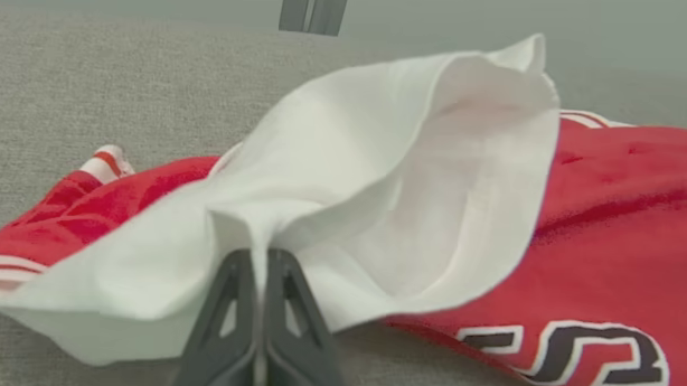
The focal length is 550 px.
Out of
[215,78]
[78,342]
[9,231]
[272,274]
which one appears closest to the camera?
[272,274]

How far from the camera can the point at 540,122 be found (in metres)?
0.155

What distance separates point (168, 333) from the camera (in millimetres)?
104

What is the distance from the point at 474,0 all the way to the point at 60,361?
70.3 cm

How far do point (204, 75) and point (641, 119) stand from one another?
0.884 feet

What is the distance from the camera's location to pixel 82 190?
0.169m

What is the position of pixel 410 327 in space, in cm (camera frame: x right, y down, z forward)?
(2.2, 4.4, 18.3)

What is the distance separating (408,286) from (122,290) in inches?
2.74

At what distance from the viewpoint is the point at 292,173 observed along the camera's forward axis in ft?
0.375

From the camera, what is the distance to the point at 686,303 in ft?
0.645

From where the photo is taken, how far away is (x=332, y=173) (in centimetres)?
11.7

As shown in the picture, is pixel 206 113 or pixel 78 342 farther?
pixel 206 113

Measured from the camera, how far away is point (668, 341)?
183mm

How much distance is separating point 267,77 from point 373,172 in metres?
0.201

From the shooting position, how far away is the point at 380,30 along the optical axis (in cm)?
72.6

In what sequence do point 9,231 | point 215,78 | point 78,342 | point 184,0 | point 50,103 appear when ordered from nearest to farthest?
point 78,342, point 9,231, point 50,103, point 215,78, point 184,0

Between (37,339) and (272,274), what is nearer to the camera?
(272,274)

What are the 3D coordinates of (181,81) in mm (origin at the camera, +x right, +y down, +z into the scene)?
(-84, -59, 282)

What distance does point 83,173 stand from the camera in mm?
172

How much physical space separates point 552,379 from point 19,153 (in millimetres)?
209

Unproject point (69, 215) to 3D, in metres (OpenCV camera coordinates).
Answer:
(-0.084, 0.006, 0.157)

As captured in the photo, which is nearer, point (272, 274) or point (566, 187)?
point (272, 274)
